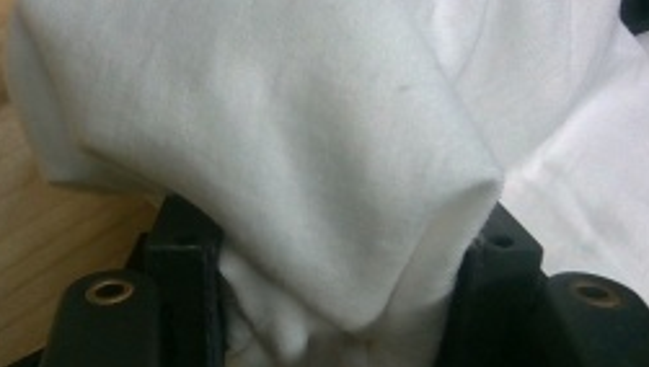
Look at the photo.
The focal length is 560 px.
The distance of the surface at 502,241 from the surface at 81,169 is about 6.7 cm.
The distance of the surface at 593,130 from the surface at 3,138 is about 13.5 cm.
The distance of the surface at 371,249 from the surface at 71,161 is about 5.1 cm.
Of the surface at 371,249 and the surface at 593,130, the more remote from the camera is the surface at 593,130.
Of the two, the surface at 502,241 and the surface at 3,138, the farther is the surface at 3,138.
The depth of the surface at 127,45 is 8.0 cm.
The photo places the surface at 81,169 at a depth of 9.0 cm.
